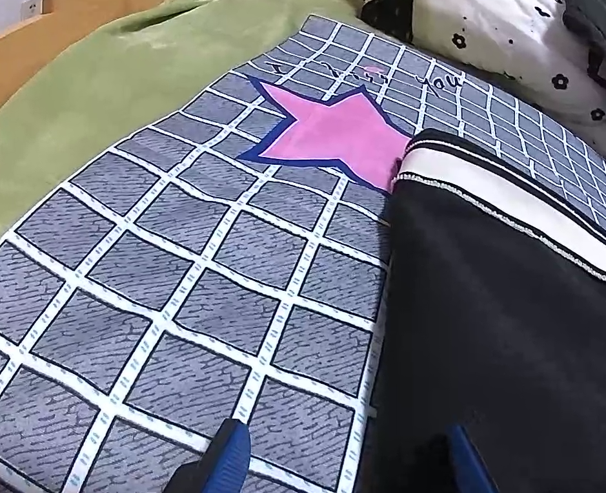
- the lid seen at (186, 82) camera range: lid not found
- depth at point (351, 290): 18 cm
- point (279, 189) compared to the grey checked bedspread seen at (111, 329), nearer: the grey checked bedspread seen at (111, 329)
- point (368, 263) depth (from camera): 20 cm
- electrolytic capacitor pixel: no electrolytic capacitor in view
